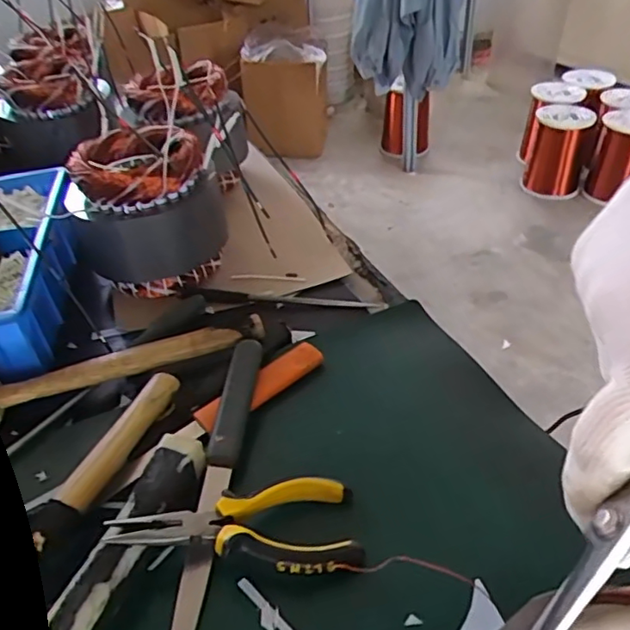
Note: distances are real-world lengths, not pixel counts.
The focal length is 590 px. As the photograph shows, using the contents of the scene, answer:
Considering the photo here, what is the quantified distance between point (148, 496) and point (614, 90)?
272.3 centimetres

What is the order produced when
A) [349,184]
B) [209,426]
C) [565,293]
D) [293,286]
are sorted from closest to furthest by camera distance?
1. [209,426]
2. [293,286]
3. [565,293]
4. [349,184]

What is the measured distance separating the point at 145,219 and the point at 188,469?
0.833ft

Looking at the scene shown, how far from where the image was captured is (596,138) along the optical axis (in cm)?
234.5

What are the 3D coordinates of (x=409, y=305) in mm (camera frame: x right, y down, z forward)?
(89, -9, 558)

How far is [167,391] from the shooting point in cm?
47.4

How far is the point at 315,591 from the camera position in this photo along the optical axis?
0.371 metres

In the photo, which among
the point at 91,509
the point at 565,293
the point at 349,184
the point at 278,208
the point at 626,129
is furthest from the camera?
the point at 349,184

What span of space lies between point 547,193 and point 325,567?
246.3 cm

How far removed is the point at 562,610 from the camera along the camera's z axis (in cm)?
18.4

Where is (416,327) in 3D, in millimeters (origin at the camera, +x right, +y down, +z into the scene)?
(93, 11, 540)

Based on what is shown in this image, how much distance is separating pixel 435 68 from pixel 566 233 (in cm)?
85.5

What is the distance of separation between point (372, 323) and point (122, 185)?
10.40 inches

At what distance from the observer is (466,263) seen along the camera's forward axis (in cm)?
204.0

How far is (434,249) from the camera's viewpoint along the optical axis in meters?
2.164

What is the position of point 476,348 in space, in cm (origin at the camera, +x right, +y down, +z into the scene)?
(46.4, 9.5, 170.0)

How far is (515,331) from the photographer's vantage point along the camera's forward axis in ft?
5.690

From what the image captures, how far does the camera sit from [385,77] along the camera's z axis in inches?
103.30

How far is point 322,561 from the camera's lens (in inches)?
14.23

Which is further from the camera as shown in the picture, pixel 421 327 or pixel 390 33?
pixel 390 33

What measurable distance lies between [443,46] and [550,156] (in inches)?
24.38

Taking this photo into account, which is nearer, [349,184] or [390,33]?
[390,33]

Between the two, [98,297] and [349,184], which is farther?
[349,184]
